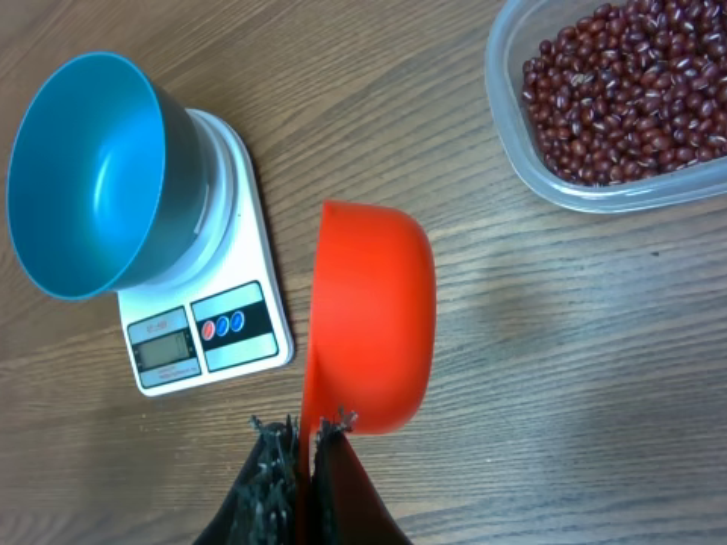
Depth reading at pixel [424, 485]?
Along the camera's viewing axis, pixel [424, 485] is 31.1 centimetres out.
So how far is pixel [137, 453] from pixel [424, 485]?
As the crow flies, pixel [137, 453] to pixel [424, 485] is 25.6 centimetres.
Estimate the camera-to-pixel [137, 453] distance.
Pixel [137, 453] lies at roughly 41.0 centimetres from the camera.
